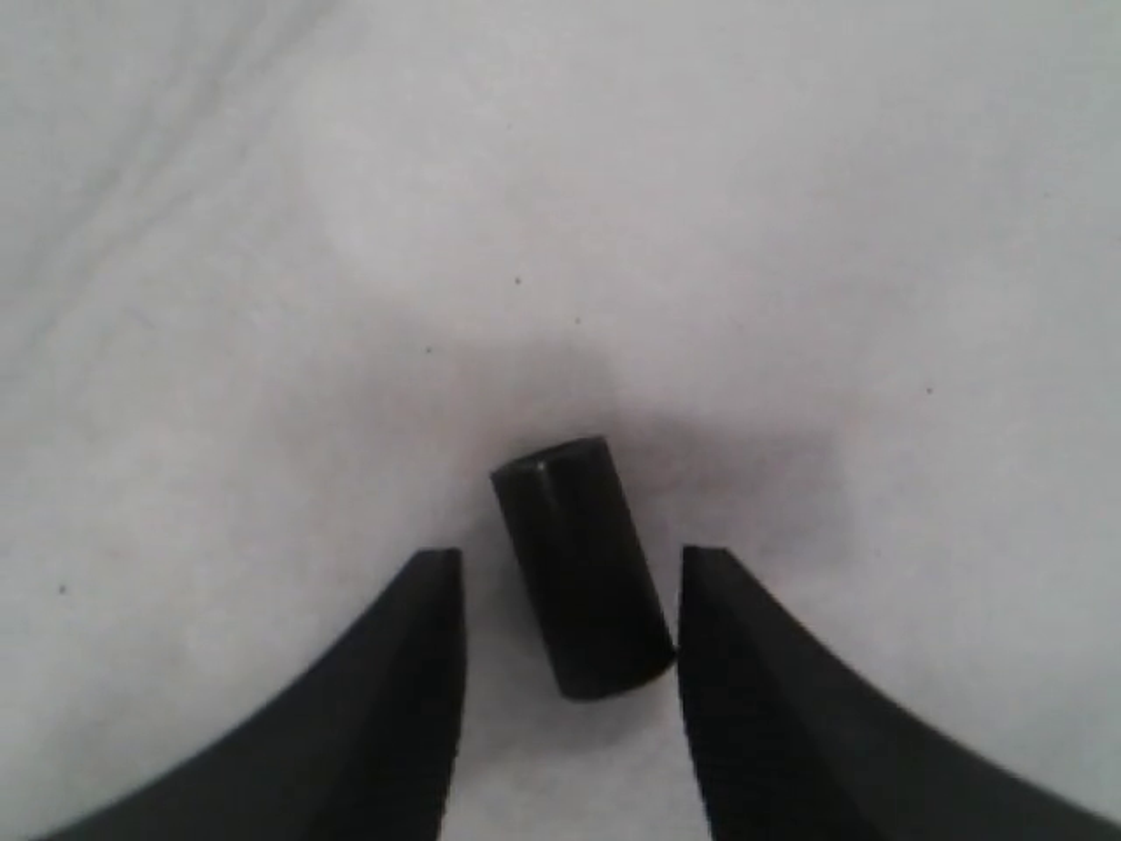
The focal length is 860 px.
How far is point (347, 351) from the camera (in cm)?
12.6
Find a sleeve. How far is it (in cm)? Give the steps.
Pixel: (578, 552)
Opposite edges: (527, 589), (642, 552)
Size in pixels = √((642 - 527)² + (589 - 552)²) = 121 px
Physical size ≈ 1.7 cm
Distance from the camera = focal length · physical size / size in pixels = 860 · 1.7 / 121 = 12.1 cm
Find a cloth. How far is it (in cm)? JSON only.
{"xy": [841, 211], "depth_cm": 14.5}
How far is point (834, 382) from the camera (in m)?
0.144
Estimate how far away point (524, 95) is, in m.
0.133
